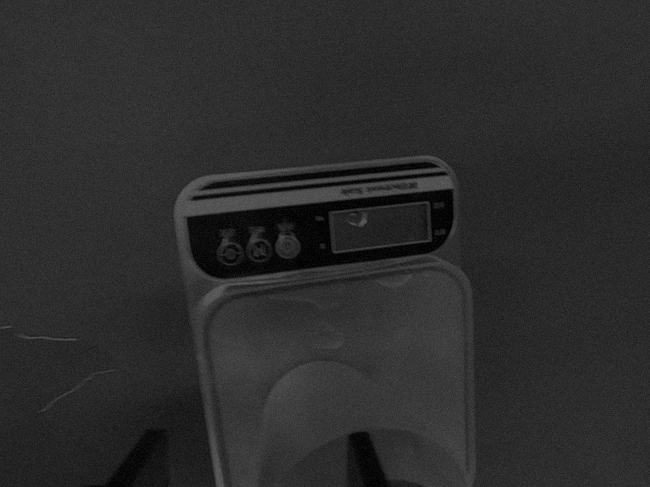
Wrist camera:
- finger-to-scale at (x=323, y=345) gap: 0.075m
